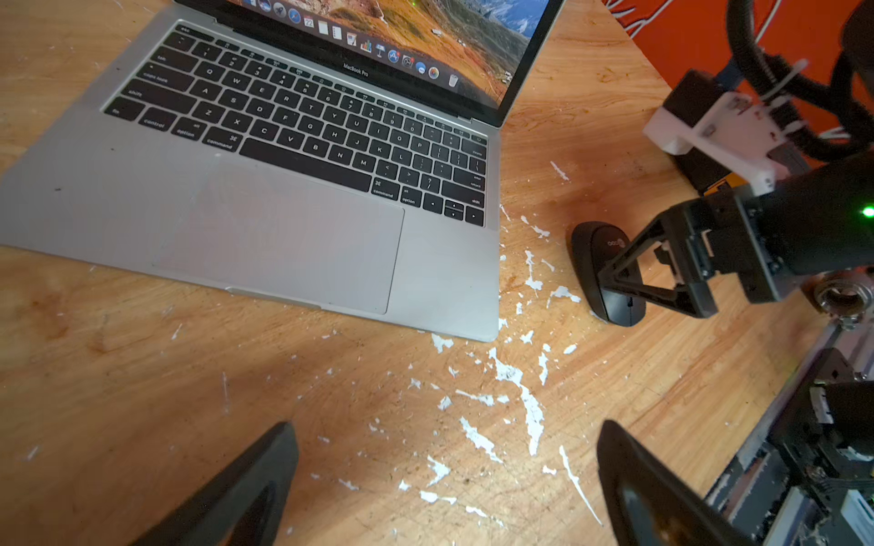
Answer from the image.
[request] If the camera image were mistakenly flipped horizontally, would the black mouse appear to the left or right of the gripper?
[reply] left
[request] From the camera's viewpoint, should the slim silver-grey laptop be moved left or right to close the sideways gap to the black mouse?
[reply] right
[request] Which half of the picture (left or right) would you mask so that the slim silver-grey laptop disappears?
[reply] left
